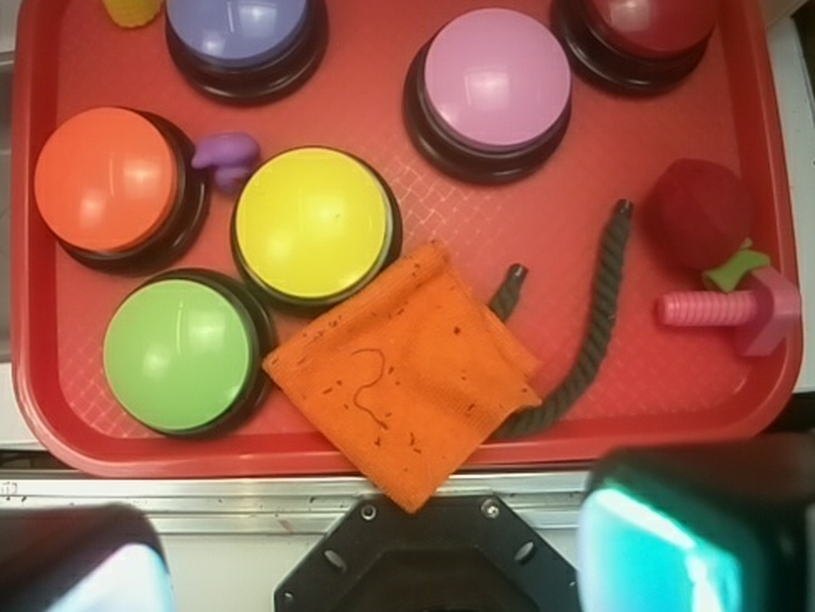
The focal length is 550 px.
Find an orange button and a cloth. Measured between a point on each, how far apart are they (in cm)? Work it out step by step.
Orange button: at (104, 179), depth ≈ 25.1 cm
Cloth: at (401, 367), depth ≈ 26.9 cm
Offset in the image plane ≈ 16.4 cm
Depth offset = 26.9 - 25.1 = 1.8 cm
Straight-line distance = √(offset in the image plane² + depth offset²) = √(16.4² + 1.8²) = 16.5 cm
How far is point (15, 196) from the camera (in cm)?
27.4
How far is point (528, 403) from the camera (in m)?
0.25
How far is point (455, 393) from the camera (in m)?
0.26
